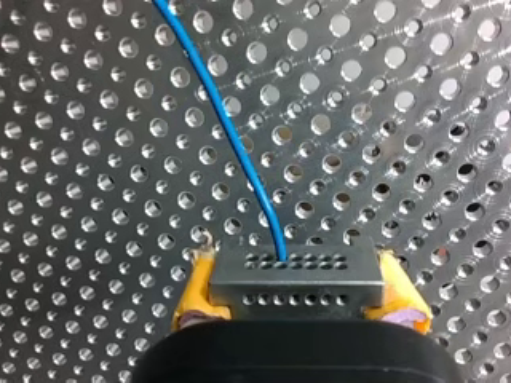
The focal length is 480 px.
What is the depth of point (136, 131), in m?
0.25
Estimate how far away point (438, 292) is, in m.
0.25
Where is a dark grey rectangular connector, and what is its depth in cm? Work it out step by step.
Position in the image: (321, 284)
Opposite edges: (209, 286), (380, 278)
Span in pixels = sqrt((380 - 209)^2 + (286 - 278)^2) = 171 px
True span ≈ 4.0 cm
Depth = focal length * true span / span in pixels = 480 * 4.0 / 171 = 11.2 cm
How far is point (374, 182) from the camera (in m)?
0.24
